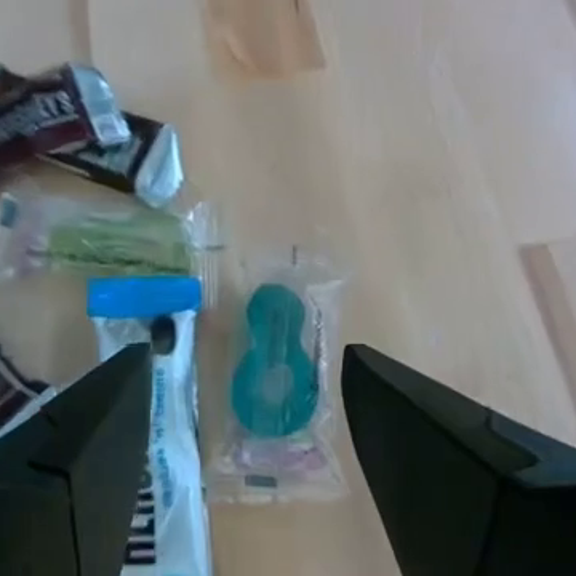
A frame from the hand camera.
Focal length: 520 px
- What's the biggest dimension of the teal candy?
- 4.4cm
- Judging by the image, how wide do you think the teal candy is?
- 2.1cm
